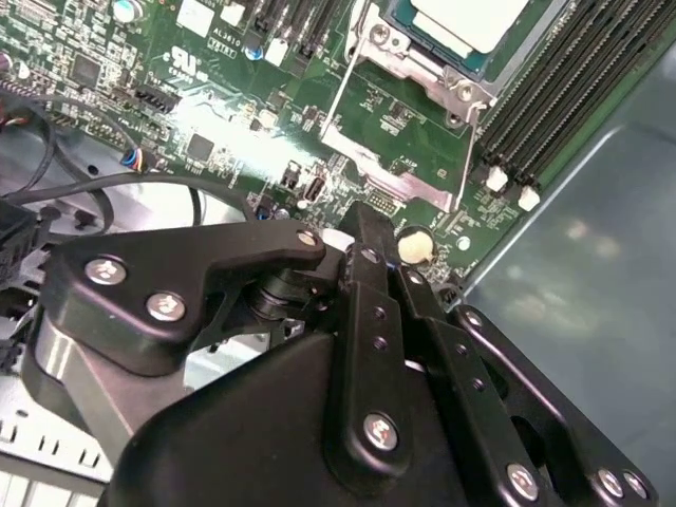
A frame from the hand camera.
1. Say the depth of the cpu at (x=469, y=18). Answer in centimeters. Format: JSON
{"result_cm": 17.2}
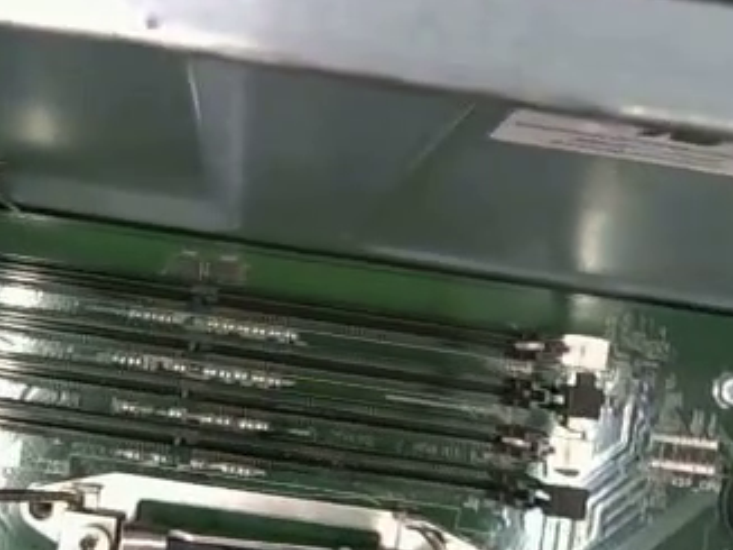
2. Say the depth of the spot at (x=543, y=254). Answer in centimeters. Format: JSON
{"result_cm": 16.9}
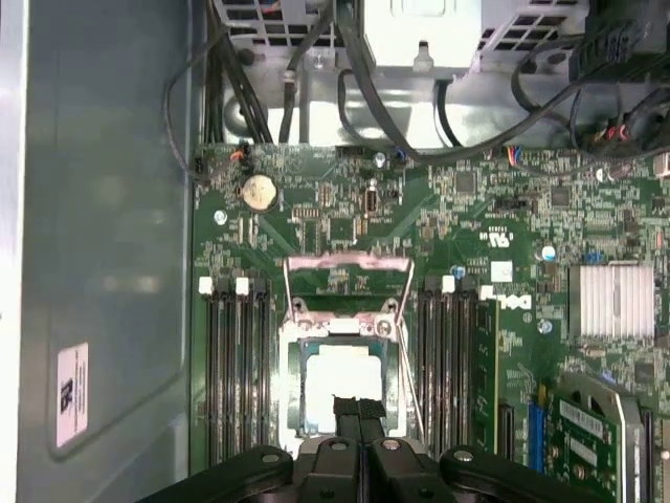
3. Say the depth of the spot at (x=611, y=28). Answer in centimeters. Format: JSON
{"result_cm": 17.8}
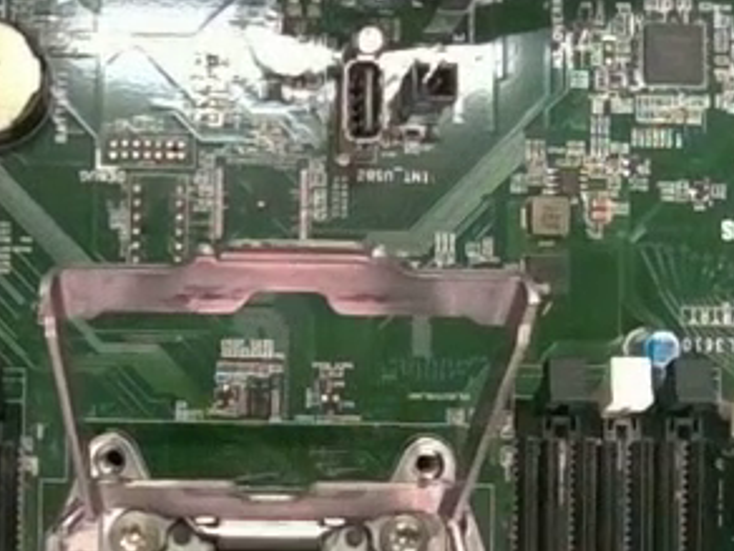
4. Say the depth of the motherboard at (x=642, y=255). Answer in centimeters. Format: JSON
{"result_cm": 18.8}
